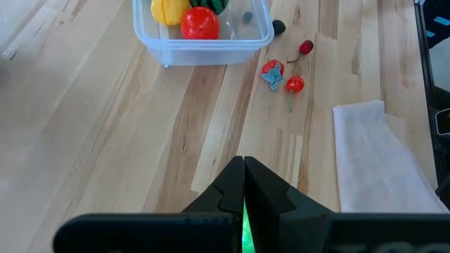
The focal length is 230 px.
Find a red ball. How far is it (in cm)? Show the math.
Pixel: (200, 20)
Edges: (181, 22), (219, 22)
Apparent size = 219 - 181 = 38 px
Real size ≈ 5.1 cm
Depth = focal length · real size / apparent size = 230 · 5.1 / 38 = 30.9 cm
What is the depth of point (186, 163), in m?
0.271
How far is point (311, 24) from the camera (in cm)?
40.7
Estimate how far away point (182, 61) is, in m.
0.301
